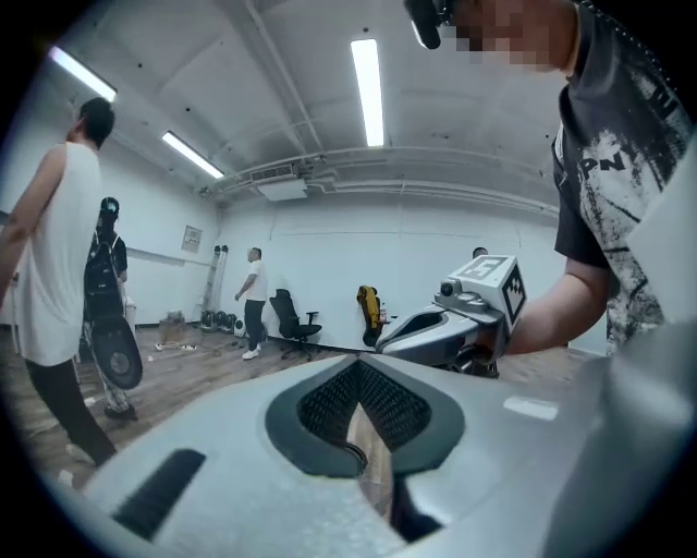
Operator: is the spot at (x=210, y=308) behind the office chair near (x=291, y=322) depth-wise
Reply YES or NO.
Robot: YES
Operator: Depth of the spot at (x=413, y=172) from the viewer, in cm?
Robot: 273.6 cm
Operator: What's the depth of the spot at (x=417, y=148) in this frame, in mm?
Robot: 1830 mm
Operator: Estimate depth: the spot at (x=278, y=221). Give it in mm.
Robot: 3322 mm
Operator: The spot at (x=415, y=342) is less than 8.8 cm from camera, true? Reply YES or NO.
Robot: NO
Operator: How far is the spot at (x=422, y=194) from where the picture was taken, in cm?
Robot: 250.8 cm
